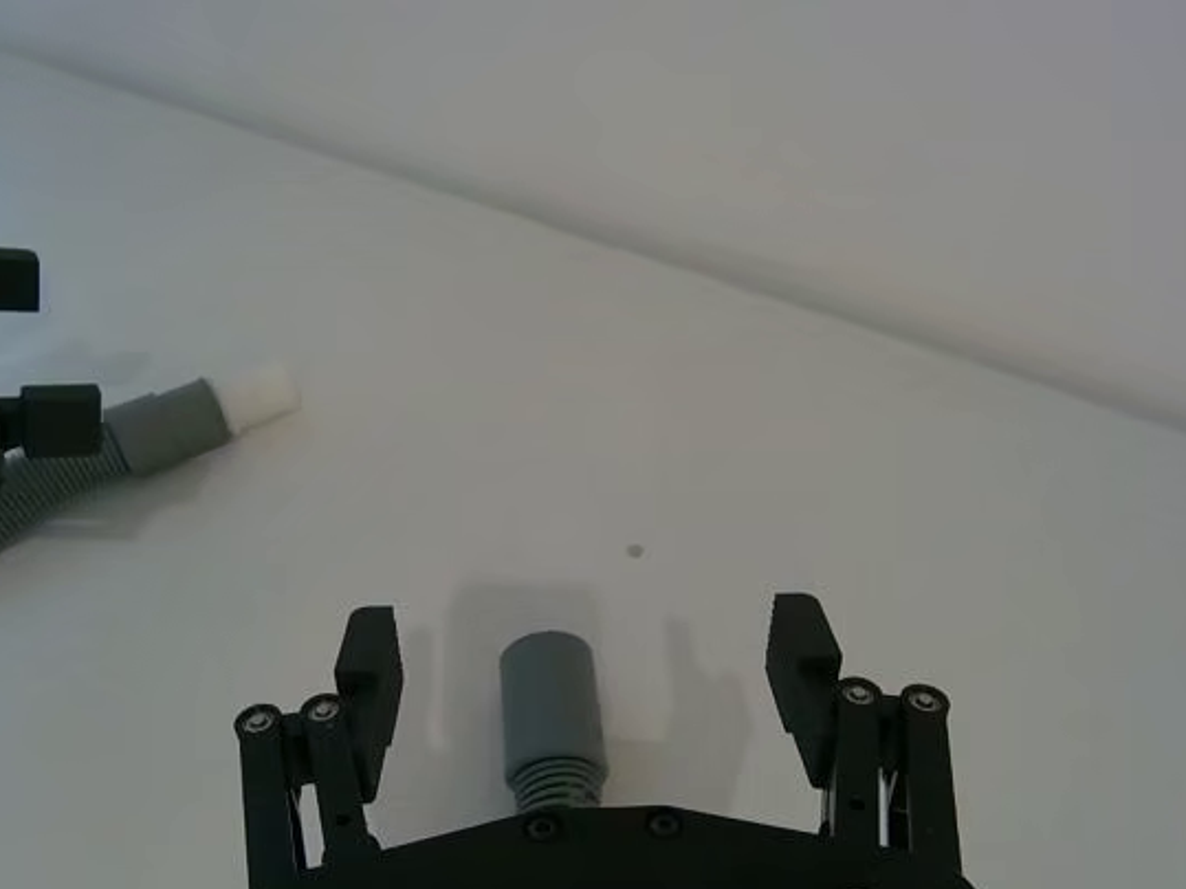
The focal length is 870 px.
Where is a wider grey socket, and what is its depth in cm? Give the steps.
Position in the image: (553, 698)
Edges: (502, 722), (601, 716)
Apparent size = sqrt((601 - 502)^2 + (722 - 716)^2) = 99 px
Real size ≈ 2.5 cm
Depth = focal length * real size / apparent size = 870 * 2.5 / 99 = 22.0 cm
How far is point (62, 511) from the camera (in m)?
0.294
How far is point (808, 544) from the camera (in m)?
0.287
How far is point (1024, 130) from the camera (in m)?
0.301
